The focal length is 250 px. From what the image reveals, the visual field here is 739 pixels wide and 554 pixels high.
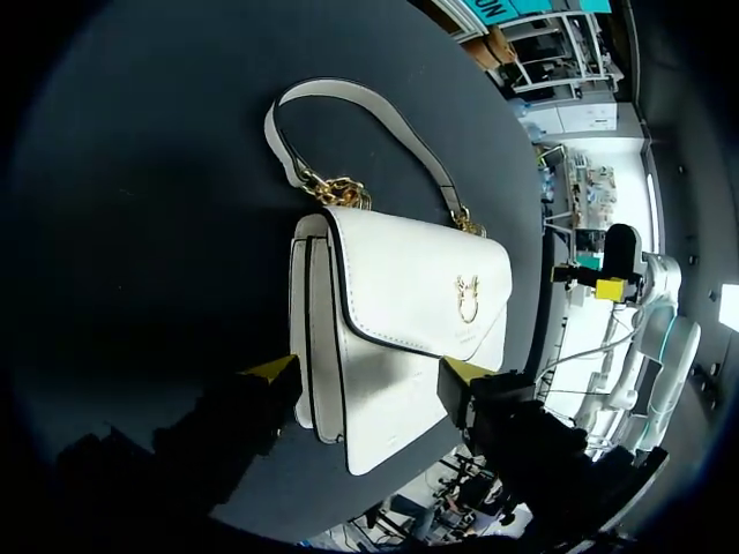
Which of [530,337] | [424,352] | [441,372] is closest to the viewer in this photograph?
[441,372]

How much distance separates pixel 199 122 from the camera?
3.38 inches

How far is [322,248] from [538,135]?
16.038 ft

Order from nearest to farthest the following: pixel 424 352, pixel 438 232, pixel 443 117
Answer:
pixel 424 352
pixel 438 232
pixel 443 117

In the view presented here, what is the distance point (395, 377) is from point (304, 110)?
0.163m

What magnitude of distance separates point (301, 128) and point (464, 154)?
0.203 meters

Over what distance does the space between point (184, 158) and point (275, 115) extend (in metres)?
0.052

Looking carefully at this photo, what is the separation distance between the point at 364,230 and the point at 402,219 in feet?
0.108

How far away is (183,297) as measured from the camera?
0.306 feet

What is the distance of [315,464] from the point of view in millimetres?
147

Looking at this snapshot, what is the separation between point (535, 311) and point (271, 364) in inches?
27.65

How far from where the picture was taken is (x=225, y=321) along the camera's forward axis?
0.108 m

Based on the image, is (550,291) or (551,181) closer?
(550,291)

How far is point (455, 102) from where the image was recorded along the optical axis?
0.778 ft

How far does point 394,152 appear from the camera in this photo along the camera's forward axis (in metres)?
0.174

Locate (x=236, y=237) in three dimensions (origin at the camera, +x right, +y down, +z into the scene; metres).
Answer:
(-0.067, -0.019, 0.110)

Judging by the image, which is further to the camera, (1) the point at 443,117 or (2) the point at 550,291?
(2) the point at 550,291

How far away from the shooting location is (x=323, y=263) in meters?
0.105

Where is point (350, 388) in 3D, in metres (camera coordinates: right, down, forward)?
(-0.008, 0.047, 0.094)

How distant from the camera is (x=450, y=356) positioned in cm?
13.8

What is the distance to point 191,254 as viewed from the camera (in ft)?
0.311

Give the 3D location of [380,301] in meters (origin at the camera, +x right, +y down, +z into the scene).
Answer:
(0.005, 0.011, 0.102)

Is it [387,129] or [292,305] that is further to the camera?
[387,129]
